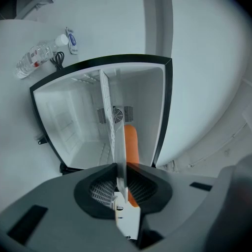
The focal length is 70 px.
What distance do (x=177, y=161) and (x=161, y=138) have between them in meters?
3.125

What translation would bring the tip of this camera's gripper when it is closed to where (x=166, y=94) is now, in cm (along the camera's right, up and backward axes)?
(10.7, 13.6, -6.4)

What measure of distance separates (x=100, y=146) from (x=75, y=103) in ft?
0.969

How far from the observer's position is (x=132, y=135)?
0.149 m

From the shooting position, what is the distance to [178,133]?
3.811 feet

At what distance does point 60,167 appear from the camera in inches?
10.54

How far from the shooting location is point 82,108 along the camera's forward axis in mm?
376

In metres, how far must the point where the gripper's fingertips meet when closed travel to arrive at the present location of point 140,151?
0.292

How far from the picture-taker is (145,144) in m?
0.340

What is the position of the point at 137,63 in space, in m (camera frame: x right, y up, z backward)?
(0.028, 0.144, -0.143)

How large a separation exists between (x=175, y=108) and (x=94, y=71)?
91.0 centimetres

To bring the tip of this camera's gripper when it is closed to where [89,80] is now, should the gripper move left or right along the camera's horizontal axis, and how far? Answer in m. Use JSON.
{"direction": "left", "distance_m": 0.132}

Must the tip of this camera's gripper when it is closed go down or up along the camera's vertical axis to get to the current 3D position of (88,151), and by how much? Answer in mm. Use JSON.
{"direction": "down", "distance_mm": 96}

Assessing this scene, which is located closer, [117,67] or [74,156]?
[117,67]

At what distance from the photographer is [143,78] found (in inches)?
9.78

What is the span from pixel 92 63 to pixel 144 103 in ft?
0.806

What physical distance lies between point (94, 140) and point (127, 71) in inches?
17.29

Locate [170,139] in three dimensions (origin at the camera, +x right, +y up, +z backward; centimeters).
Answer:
(82.5, -24.8, -126.7)

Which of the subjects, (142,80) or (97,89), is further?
(97,89)

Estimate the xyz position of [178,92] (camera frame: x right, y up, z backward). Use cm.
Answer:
(52.9, 33.5, -63.3)

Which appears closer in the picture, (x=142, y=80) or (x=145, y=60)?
(x=145, y=60)

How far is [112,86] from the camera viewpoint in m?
0.339

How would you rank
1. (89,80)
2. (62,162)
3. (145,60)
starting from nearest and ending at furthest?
1. (145,60)
2. (89,80)
3. (62,162)

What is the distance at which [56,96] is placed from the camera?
0.250 meters

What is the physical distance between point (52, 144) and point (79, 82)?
11.12 inches

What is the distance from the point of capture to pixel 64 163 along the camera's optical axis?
27.9 centimetres

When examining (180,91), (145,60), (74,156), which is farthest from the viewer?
(180,91)
